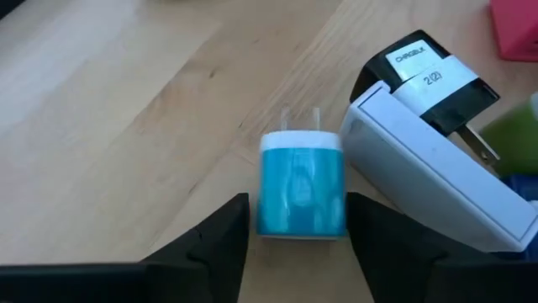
how far the blue plug charger at (300, 189) from the white adapter at (429, 178)
(A) 6.7 inches (B) 1.6 inches (C) 4.1 inches (D) 2.5 inches
B
open gripper how much for the blue plug charger?
(A) 1.1 inches (B) 0.6 inches
A
camera to the blue plug charger distance pls
(A) 3.4 inches (B) 1.7 inches
A
i need the depth for the pale label
(A) 5.4 inches (B) 3.8 inches
B
